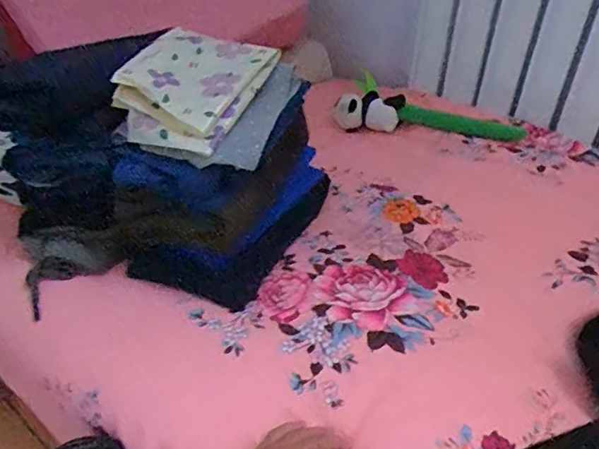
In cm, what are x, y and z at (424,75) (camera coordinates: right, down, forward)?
(27.1, -32.4, 116.7)

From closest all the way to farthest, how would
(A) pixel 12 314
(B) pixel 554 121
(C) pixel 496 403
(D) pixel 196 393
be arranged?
(C) pixel 496 403
(D) pixel 196 393
(A) pixel 12 314
(B) pixel 554 121

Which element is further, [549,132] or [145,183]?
[549,132]

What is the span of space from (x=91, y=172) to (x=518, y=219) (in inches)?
25.26

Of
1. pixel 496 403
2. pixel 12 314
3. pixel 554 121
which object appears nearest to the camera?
pixel 496 403

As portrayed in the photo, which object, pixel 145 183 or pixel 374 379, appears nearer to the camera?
pixel 374 379

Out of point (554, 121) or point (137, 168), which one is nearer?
point (137, 168)

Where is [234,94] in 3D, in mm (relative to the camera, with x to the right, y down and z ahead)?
(-82, -164, 678)

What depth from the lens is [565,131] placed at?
101.2 centimetres

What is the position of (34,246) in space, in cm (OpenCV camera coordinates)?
(-36.6, 3.1, 74.5)

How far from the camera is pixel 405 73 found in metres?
1.149

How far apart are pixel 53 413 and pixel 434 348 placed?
0.580m

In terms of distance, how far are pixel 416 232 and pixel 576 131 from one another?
17.37 inches

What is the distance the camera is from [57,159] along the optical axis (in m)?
0.754

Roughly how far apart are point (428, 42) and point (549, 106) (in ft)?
0.912

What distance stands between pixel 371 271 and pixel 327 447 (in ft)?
0.877

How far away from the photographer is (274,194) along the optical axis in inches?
28.12

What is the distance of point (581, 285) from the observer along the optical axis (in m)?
0.735

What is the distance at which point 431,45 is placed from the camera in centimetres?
112.5

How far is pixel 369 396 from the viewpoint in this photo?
586mm

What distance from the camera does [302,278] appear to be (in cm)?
70.8

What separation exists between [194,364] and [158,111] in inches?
12.36

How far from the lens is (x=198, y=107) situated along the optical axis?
65.1 centimetres
